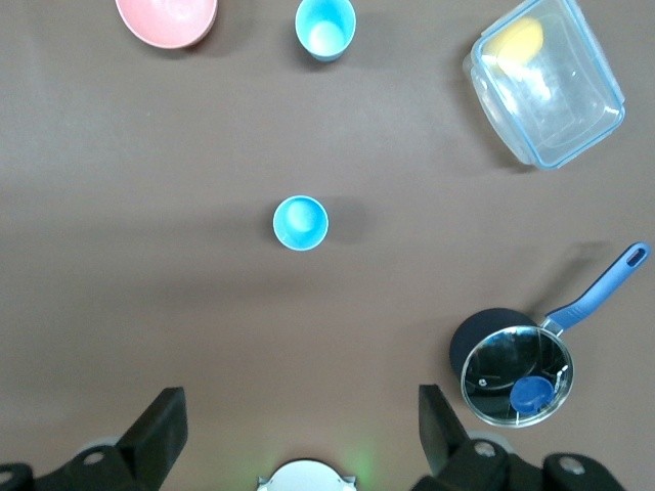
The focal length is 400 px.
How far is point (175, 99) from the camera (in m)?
0.592
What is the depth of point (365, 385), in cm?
69.9
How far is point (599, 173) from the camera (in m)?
0.606
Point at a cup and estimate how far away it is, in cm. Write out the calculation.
Position in the image: (325, 23)
Opposite edges: (296, 31), (354, 31)
Span in the image = 354 − 296 = 58 px
Physical span ≈ 7.7 cm
Depth = focal length × physical span / span in the image = 400 × 7.7 / 58 = 53.1 cm
